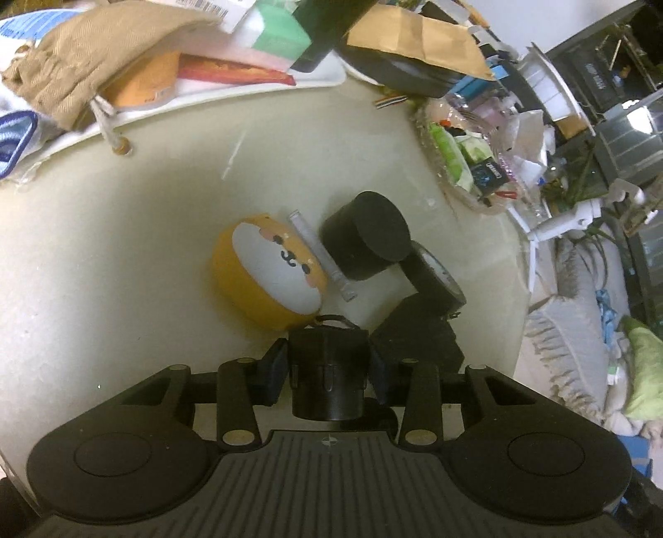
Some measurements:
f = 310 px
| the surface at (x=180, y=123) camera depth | 19 centimeters. |
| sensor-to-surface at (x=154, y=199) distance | 17 centimeters. |
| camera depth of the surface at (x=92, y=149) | 15 centimeters. |
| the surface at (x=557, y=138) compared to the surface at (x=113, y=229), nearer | The surface at (x=113, y=229). |
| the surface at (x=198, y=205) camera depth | 18 centimeters. |
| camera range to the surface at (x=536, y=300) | 118 centimeters. |
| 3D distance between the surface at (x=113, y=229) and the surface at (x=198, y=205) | 6 centimeters. |
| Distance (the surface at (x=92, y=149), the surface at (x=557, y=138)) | 148 centimeters. |
